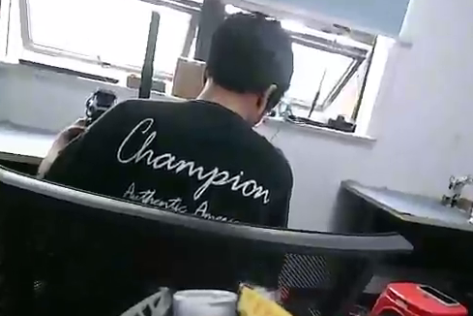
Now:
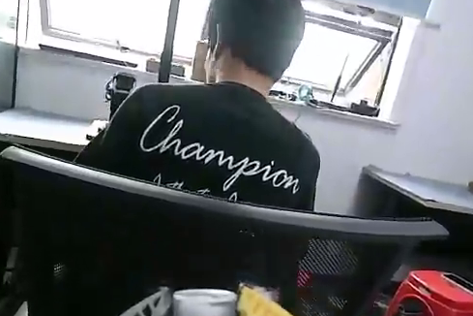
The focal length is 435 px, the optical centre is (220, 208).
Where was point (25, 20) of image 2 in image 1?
[5, 35]
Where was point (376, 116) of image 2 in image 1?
[353, 132]
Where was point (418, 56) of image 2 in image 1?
[392, 74]
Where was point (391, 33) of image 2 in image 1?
[366, 51]
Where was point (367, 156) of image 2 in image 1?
[344, 170]
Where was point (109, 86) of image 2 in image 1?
[90, 103]
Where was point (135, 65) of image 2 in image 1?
[116, 81]
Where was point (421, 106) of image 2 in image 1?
[395, 122]
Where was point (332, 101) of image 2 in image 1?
[310, 116]
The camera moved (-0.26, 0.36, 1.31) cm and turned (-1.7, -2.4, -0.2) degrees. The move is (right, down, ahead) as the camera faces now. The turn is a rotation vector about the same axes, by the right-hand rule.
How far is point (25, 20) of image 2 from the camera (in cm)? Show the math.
In image 1: (5, 35)
Lens distortion: small
Without the rotation = (5, 35) rotated by (1.7, 2.4, 0.2) degrees = (25, 23)
Shift in y = 23 - 20 = 3 px, too small to triangulate
Depth by eye ~ 145.0 cm
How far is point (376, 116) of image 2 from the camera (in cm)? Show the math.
In image 1: (353, 132)
Lens distortion: small
Without the rotation = (353, 132) rotated by (1.7, 2.4, 0.2) degrees = (374, 118)
Shift in x = 374 - 376 = -2 px, too small to triangulate
Depth by eye ~ 176.6 cm
